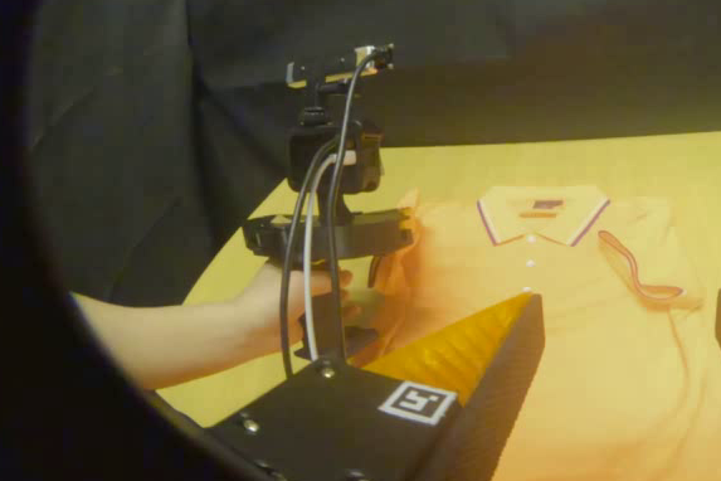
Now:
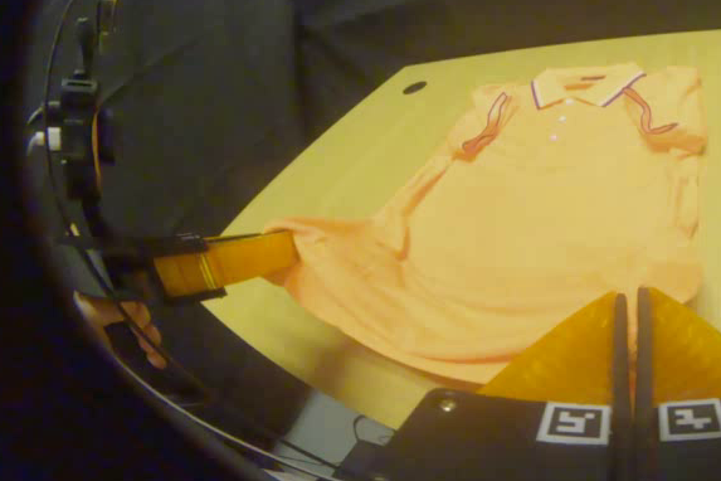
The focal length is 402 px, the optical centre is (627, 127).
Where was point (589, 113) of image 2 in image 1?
[560, 257]
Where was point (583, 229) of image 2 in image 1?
[602, 411]
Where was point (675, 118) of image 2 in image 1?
[667, 273]
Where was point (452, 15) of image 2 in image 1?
[371, 98]
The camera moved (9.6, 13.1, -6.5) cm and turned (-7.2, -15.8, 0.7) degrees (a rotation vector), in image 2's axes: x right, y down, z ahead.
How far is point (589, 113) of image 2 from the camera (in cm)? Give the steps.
Match in image 1: (560, 257)
Lens distortion: too large to triangulate
Depth ~ 51.7 cm
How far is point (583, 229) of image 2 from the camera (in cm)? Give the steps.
Match in image 1: (602, 411)
Lens distortion: too large to triangulate
Depth ~ 34.6 cm
